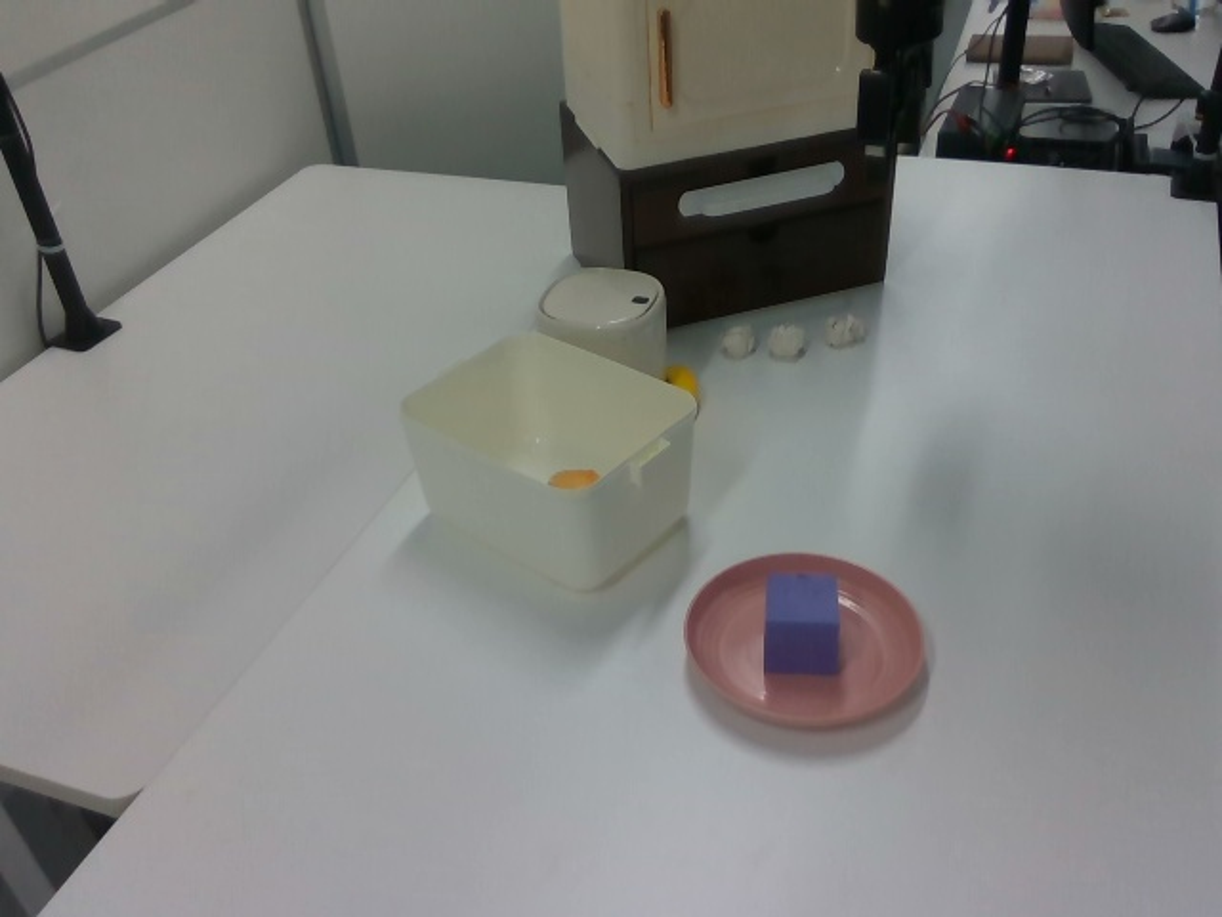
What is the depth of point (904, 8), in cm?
98.0
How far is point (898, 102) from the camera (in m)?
1.026
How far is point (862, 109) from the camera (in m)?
1.009
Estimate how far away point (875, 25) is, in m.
0.998
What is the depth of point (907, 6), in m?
0.979
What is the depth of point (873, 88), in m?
0.997
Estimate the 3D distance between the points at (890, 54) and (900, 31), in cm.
2.1
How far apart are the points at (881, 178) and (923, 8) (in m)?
0.148
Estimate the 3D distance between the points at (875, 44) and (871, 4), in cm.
3.4
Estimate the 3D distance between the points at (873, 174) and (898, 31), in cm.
12.4
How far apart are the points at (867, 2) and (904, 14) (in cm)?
3.3
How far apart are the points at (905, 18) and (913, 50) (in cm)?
6.2
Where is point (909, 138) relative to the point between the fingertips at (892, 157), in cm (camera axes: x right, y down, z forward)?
2.3, -2.5, 2.7
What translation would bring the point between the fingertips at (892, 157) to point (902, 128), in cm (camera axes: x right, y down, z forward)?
1.5, -3.4, 2.5
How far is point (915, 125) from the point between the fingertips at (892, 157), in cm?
4.7
